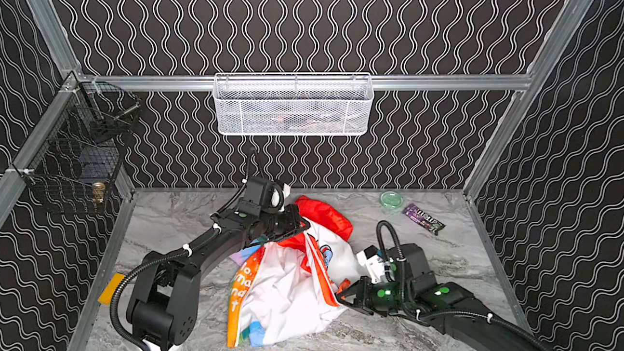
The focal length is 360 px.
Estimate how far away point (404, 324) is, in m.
0.927
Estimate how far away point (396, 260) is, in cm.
65.8
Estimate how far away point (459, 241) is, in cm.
109.2
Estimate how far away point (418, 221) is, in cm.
112.8
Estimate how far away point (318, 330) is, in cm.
90.3
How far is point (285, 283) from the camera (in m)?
0.927
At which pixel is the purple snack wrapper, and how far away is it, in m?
(411, 210), 1.150 m
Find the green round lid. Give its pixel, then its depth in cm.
(393, 202), 117.8 cm
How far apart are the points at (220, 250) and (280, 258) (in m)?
0.400
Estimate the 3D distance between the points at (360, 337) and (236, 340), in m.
0.310
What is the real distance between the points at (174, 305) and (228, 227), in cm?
20.1
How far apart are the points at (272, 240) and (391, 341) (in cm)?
39.1
